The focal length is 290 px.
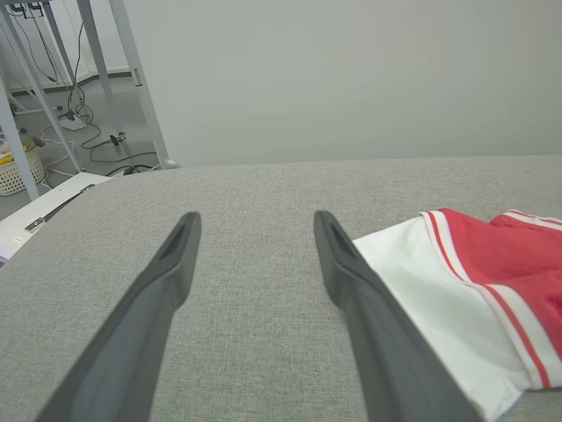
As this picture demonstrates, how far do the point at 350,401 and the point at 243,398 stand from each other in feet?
0.200

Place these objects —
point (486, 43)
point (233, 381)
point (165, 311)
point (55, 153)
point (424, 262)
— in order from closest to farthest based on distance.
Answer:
point (165, 311) < point (233, 381) < point (424, 262) < point (486, 43) < point (55, 153)

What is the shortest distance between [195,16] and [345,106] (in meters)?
0.320

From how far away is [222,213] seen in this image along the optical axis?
30.1 cm

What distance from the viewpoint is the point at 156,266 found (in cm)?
7.7

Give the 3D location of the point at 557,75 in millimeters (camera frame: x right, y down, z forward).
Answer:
(468, -229, 508)

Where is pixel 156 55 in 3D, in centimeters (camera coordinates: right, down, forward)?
(-24.2, -30.4, 51.7)

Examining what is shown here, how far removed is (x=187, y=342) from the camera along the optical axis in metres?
0.192

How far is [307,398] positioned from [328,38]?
0.522 meters

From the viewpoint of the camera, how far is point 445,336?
0.636 ft

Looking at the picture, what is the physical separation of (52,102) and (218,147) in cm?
216.3

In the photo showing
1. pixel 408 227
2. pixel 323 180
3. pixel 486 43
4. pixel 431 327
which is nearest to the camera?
pixel 431 327

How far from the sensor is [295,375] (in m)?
0.176

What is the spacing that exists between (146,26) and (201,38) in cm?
10.6

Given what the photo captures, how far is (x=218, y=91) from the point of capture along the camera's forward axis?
21.92 inches

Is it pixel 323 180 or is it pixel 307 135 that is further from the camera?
pixel 307 135

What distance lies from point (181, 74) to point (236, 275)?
0.474 metres

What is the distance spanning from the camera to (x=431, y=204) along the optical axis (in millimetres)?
300

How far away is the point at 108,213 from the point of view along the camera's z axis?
1.055 feet

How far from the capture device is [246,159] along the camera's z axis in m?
0.654

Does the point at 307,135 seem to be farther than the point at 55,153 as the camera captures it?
No

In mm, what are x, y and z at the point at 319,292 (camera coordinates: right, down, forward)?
(28, 60, 220)

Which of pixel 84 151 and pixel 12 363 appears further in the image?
pixel 84 151
